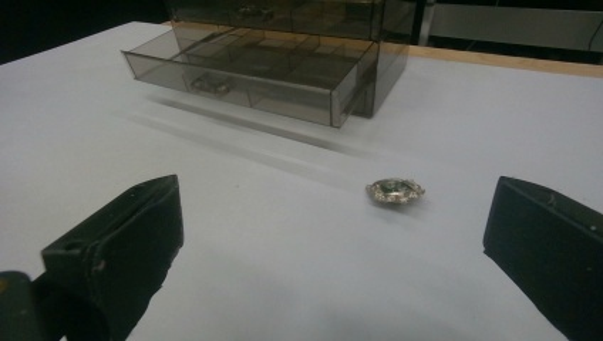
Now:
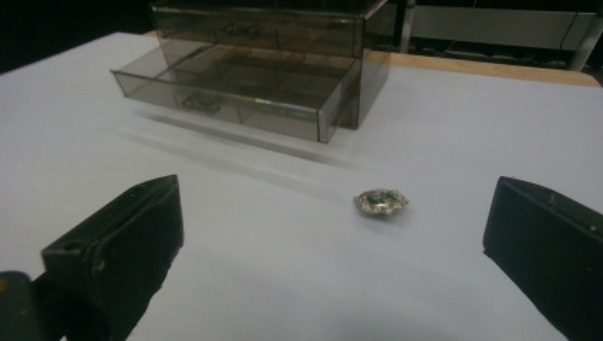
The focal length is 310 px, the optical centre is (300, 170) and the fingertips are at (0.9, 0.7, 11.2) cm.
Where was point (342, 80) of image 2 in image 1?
[357, 63]
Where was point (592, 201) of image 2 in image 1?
out of view
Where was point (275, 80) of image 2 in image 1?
[288, 65]
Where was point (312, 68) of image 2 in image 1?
[326, 53]
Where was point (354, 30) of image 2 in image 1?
[373, 11]
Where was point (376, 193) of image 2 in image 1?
[391, 182]
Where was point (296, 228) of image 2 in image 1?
[304, 215]
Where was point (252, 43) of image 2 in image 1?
[266, 25]
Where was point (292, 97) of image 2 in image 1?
[304, 80]
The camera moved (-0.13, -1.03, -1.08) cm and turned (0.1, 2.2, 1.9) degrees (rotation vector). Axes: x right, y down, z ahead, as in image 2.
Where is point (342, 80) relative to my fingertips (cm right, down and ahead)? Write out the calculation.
In image 1: (357, 63)
Lens distortion: small
Without the rotation = (357, 63) rotated by (-0.1, -2.2, -1.9) degrees = (341, 63)
Shift in y = 63 - 80 = -17 px
Pixels from centre = 63 - 170 = -107 px
Depth = (focal length × move down - pixels from centre × move ahead) / shift = (310 × (-1.03) - (-107) × (-1.08)) / (-17) = (-319.3 - 115.56) / (-17) = -434.86 / (-17) = 25.6 cm
Right of the camera = (x - centre x) × depth / focal length = (342 - 300) × 25.6 / 310 = 3.5 cm
Down from the camera = (y - centre y) × depth / focal length = (80 - 170) × 25.6 / 310 = -7.4 cm
From the fingertips = (right, down, depth) - fingertips = (3.5, -7.4, 25.6) - (0.9, 0.7, 11.2) = (2.6, -8.1, 14.4) cm
Between the fingers? no
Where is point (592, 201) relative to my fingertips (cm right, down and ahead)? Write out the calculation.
In image 1: out of view, so can't triangulate
Estimated depth ≈ 22.2 cm
Right of the camera = (x - centre x) × depth / focal length = (592 - 300) × 22.2 / 310 = 20.9 cm
Down from the camera = (y - centre y) × depth / focal length = (201 - 170) × 22.2 / 310 = 2.2 cm
From the fingertips = (right, down, depth) - fingertips = (20.9, 2.2, 22.2) - (0.9, 0.7, 11.2) = (20.0, 1.5, 11.0) cm
Between the fingers? no
